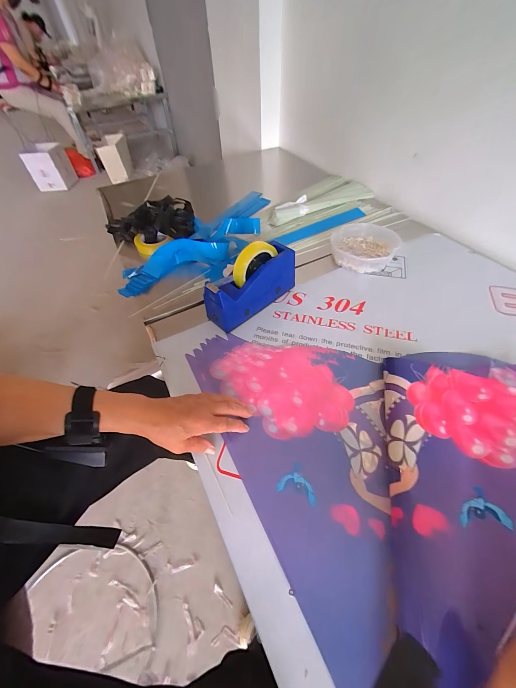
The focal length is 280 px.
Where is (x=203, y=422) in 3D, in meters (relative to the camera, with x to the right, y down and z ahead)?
(-0.074, 0.106, 0.376)

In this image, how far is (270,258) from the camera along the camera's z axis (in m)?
0.555

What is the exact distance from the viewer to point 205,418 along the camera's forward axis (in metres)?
0.378

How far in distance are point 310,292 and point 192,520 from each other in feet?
2.223

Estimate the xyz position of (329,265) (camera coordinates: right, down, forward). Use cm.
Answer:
(18.0, -19.8, 69.4)

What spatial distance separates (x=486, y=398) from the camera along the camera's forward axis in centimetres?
42.6

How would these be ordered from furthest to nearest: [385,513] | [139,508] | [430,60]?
1. [139,508]
2. [430,60]
3. [385,513]

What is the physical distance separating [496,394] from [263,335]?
39.2cm

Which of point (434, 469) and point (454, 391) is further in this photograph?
point (454, 391)

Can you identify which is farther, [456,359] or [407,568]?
[456,359]

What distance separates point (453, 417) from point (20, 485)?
58.8cm

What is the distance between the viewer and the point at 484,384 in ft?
1.453

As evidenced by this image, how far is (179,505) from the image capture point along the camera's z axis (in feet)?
2.539

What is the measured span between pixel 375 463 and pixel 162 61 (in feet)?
9.356

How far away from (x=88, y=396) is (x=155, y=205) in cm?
67.6

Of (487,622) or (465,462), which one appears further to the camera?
(465,462)

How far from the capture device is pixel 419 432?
1.255 feet

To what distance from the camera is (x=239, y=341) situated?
54.8cm

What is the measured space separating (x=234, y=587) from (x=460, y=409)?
2.103ft

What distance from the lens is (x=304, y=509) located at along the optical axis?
0.367 meters

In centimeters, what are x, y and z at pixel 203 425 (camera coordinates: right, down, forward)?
(-7.4, 11.1, 37.7)

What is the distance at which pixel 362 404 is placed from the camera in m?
0.445

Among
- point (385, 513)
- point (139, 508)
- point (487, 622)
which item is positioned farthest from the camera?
point (139, 508)
